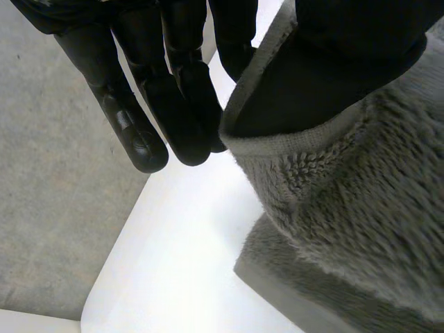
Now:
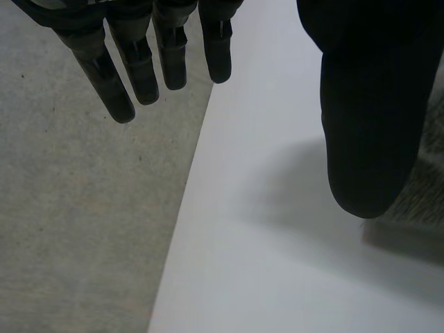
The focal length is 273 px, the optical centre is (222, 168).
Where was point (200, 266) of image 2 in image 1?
[140, 252]
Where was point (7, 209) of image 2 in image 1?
out of view
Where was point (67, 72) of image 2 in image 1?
[60, 61]
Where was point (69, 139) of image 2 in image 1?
[51, 121]
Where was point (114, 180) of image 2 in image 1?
[84, 163]
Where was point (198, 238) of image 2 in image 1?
[145, 229]
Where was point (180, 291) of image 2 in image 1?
[121, 268]
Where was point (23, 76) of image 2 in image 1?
[18, 57]
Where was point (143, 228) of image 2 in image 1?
[102, 209]
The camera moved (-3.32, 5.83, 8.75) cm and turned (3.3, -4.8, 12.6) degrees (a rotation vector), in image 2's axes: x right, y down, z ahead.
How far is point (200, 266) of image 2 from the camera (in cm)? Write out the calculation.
In image 1: (140, 252)
Lens distortion: small
With the camera's turn undone = (140, 252) rotated by (-3.3, 4.8, -12.6) degrees = (185, 281)
Disparity in x = 185 - 200 = -15 px
Pixels from centre = 185 - 222 = -37 px
Depth = (focal length * move right - pixels from centre * move ahead) / disparity = (273 * (-3.32) - (-37) * 8.75) / (-15) = (-906.36 - (-323.75)) / (-15) = -582.61 / (-15) = 38.8 cm
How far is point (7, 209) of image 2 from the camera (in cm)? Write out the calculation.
In image 1: out of view, so can't triangulate
Depth: about 42.2 cm
